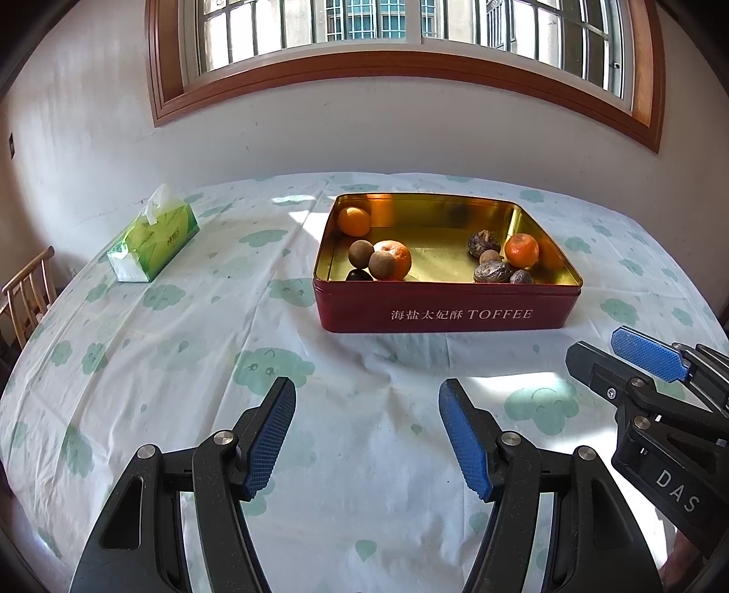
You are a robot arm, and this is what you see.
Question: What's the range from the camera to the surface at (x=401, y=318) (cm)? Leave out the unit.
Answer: 21.6

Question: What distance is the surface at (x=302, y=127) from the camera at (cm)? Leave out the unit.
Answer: 57.5

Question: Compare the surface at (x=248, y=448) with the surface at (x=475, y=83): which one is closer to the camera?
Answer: surface at (x=248, y=448)

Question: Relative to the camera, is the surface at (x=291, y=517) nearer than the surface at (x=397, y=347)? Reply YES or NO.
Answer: YES

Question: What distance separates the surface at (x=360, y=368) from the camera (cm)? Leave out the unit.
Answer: 20.3

